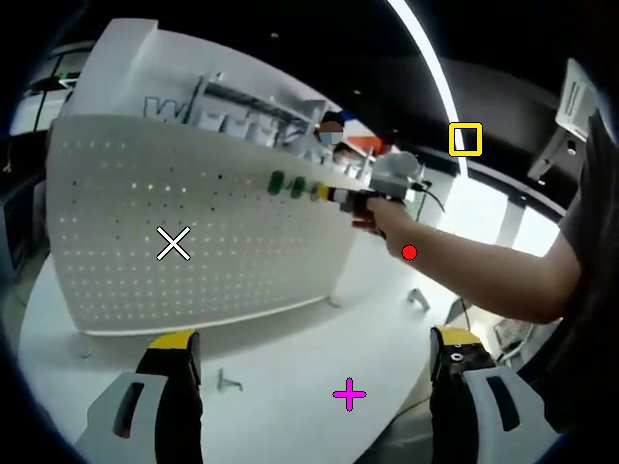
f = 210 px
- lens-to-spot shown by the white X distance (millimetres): 264
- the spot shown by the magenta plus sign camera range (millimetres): 308
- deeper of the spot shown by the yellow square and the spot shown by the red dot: spot shown by the yellow square
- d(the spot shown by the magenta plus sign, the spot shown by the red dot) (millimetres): 300
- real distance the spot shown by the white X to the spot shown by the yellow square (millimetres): 4481
